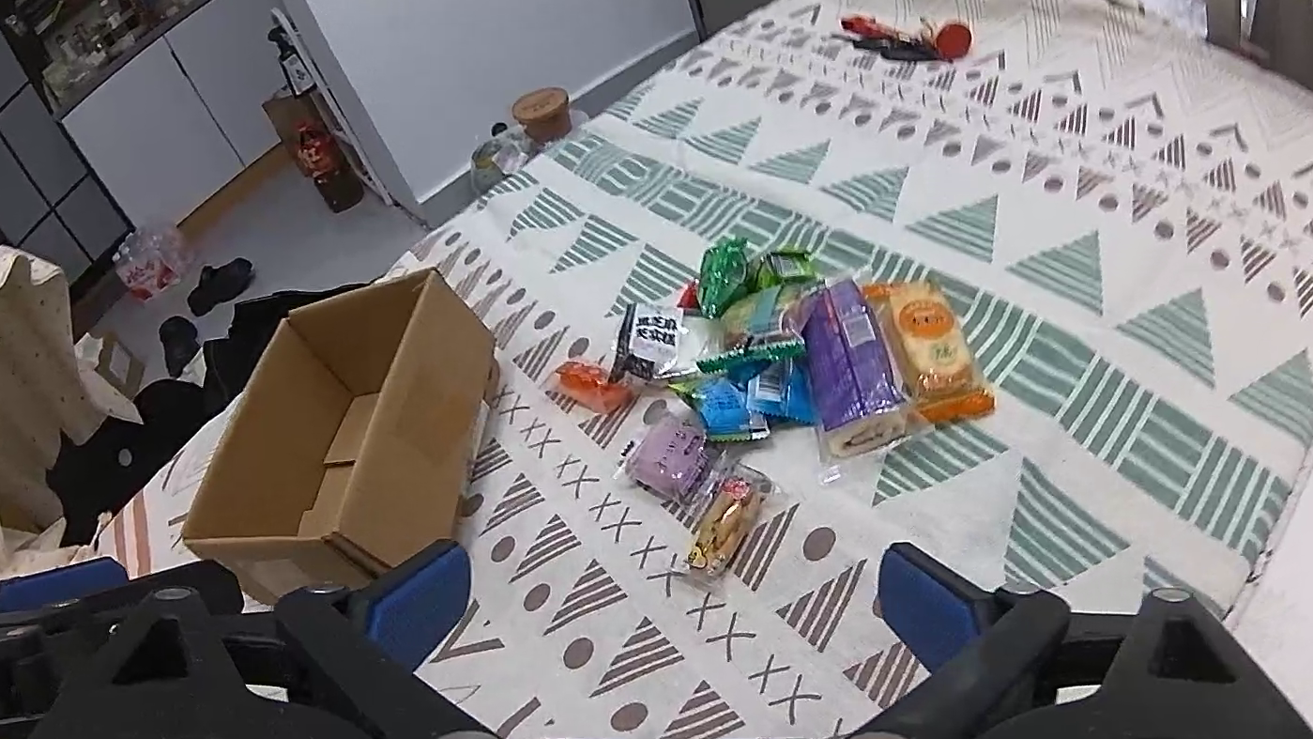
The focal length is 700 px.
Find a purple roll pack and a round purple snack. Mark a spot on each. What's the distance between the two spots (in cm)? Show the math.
Purple roll pack: pixel (847, 361), depth ≈ 36.5 cm
Round purple snack: pixel (673, 458), depth ≈ 36.4 cm
Offset in the image plane ≈ 10.6 cm
Depth offset = 36.5 - 36.4 = 0.1 cm
Distance = √(offset in the image plane² + depth offset²) = √(10.6² + 0.1²) = 10.6 cm
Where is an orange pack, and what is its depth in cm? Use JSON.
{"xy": [932, 346], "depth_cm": 35.4}
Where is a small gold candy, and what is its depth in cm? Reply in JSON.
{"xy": [725, 525], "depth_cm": 33.0}
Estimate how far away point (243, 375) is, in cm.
106.7
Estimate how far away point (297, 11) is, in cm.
120.4
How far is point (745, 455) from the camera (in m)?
0.37
